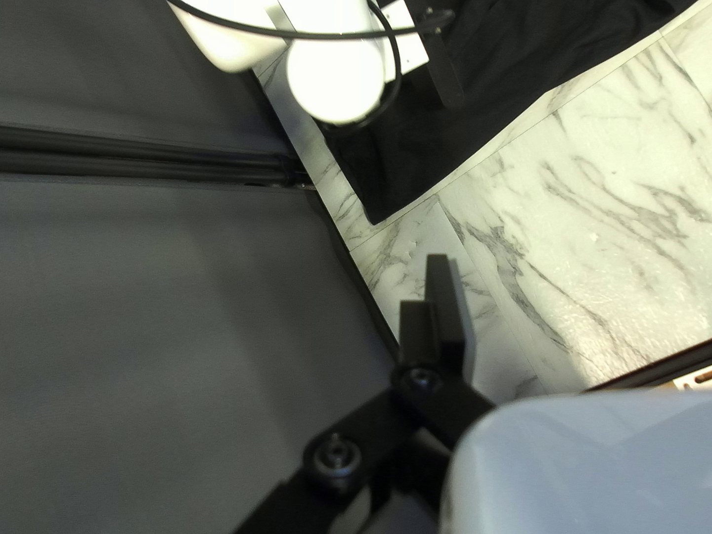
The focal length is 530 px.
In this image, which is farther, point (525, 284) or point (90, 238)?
point (525, 284)

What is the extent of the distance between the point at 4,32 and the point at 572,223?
0.634 metres

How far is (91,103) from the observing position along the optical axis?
0.592m

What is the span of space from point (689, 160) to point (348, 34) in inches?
15.66

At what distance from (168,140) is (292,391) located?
33.1 centimetres

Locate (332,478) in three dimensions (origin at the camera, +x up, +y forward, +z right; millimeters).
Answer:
(-35, 88, -4)

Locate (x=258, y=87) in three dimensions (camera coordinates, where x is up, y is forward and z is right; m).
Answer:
(0.276, 0.840, -0.149)

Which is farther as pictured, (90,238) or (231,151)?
(231,151)

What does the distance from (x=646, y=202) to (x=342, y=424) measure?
1.934 feet

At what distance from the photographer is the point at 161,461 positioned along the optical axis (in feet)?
1.475

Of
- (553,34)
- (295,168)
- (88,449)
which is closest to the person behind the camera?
(88,449)

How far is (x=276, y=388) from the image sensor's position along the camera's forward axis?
1.914 feet

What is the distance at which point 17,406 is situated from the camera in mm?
393

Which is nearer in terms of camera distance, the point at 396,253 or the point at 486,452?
the point at 486,452

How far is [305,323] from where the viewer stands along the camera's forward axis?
2.210 ft

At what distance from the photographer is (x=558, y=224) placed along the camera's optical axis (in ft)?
2.067

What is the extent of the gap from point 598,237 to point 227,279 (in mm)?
429

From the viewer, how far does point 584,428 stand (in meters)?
0.070

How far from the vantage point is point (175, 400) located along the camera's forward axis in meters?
0.487

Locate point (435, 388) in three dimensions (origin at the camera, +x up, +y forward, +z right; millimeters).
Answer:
(-23, 98, 15)

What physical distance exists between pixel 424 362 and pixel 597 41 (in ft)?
1.962

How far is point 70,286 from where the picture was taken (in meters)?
0.471

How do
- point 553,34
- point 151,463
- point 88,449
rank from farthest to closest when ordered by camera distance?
1. point 553,34
2. point 151,463
3. point 88,449
